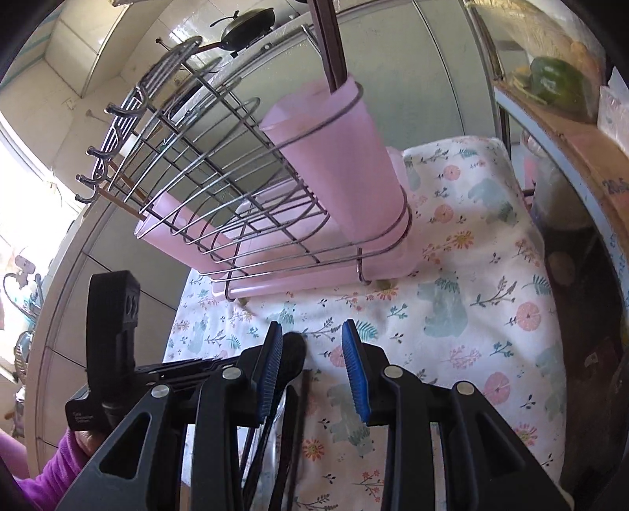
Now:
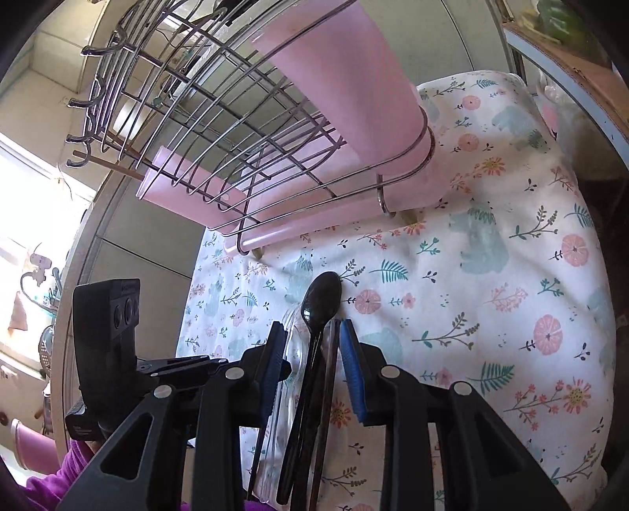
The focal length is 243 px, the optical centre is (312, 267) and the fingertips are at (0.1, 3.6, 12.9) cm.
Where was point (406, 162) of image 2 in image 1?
[384, 240]
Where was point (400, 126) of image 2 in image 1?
[381, 210]
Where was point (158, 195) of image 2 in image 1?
[155, 238]
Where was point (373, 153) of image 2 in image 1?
[356, 233]
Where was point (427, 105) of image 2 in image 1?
[410, 173]
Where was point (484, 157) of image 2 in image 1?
[456, 229]
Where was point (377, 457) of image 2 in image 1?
[347, 486]
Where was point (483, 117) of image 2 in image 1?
[461, 188]
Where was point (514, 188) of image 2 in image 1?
[480, 261]
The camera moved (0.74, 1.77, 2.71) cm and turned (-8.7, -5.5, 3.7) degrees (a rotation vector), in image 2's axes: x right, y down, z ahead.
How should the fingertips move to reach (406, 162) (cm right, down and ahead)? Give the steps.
Match in image 1: (384, 240)
Lens distortion: too large to triangulate
Depth by eye ≈ 14.0 cm
Right of the camera ≈ 6.2 cm
Down from the camera ≈ -6.9 cm
From the fingertips = (right, down, depth) - fingertips = (6.2, -6.9, 14.0) - (0.1, 3.6, 12.9) = (6.1, -10.5, 1.1) cm
Is that point where the fingertips would close? no
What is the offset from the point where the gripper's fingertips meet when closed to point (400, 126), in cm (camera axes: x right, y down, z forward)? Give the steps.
Match in image 1: (381, 210)
Lens distortion: too large to triangulate
Depth by eye ≈ 11.7 cm
Right of the camera ≈ 5.1 cm
Down from the camera ≈ -8.2 cm
From the fingertips = (right, down, depth) - fingertips = (5.1, -8.2, 11.7) - (0.1, 3.6, 12.9) = (5.0, -11.8, -1.2) cm
Is that point where the fingertips would close? no
